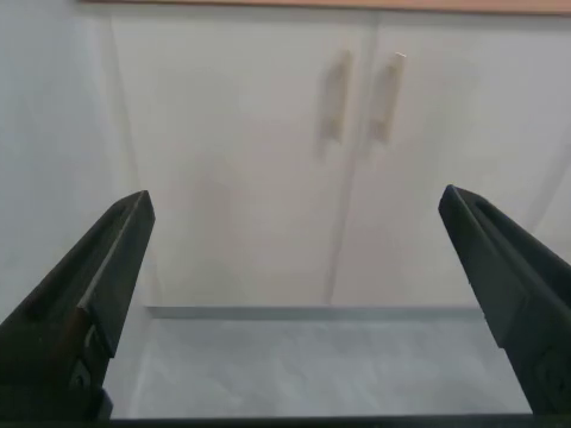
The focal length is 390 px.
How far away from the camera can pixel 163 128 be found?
0.634m

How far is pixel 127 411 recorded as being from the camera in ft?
2.554

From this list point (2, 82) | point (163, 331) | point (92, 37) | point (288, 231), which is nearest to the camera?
point (2, 82)

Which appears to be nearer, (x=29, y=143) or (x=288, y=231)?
(x=29, y=143)

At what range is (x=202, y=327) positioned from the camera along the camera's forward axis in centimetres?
96.3

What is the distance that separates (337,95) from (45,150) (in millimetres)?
434

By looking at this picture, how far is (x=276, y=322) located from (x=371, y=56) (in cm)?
68.7

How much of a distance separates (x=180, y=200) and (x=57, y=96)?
271 mm

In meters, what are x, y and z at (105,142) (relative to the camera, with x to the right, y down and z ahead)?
(-0.308, -0.123, 0.640)

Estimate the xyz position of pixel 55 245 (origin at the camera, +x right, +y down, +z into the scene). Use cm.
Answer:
(-31.9, 4.3, 51.5)

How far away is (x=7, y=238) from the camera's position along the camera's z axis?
0.424m

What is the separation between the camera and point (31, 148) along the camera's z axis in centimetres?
46.2

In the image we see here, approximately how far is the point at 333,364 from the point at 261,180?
50.7 cm

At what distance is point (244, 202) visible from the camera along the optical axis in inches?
28.84

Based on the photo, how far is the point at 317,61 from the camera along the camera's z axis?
23.26 inches

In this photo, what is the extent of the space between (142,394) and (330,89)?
72.8 cm

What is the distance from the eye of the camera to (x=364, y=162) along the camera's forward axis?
2.307ft

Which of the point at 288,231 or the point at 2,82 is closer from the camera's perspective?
the point at 2,82

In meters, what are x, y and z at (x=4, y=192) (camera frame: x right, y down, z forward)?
(-0.319, -0.025, 0.417)

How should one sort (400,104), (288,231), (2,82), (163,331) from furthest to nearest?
(163,331) → (288,231) → (400,104) → (2,82)

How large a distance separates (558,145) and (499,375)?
566 millimetres

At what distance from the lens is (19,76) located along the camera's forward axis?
0.437 metres
